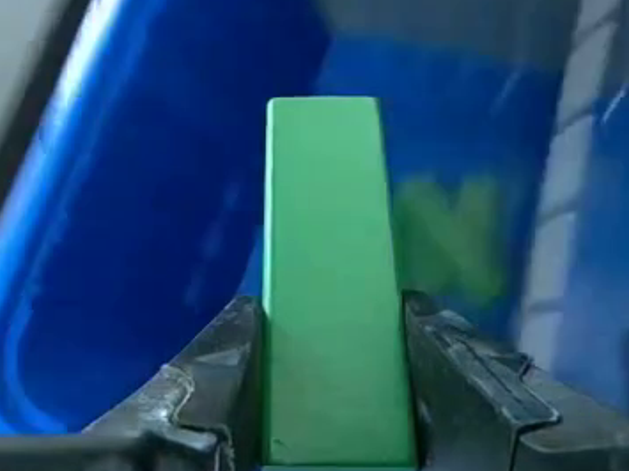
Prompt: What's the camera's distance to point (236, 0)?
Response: 294 mm

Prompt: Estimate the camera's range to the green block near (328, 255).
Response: 105 mm

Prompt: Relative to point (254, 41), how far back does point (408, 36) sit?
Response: 73 mm

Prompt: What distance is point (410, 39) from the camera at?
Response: 395 mm

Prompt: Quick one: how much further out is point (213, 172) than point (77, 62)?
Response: 87 mm

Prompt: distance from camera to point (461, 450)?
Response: 74 mm

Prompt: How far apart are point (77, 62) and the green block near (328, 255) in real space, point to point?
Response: 192 mm

